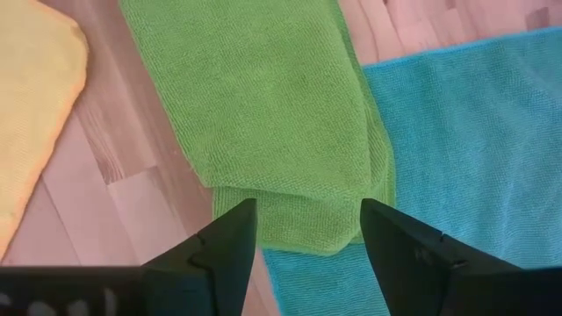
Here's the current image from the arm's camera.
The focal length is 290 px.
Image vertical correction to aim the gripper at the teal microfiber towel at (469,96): up
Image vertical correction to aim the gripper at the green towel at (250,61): up
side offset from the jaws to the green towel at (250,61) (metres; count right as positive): -0.03
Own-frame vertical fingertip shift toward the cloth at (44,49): up
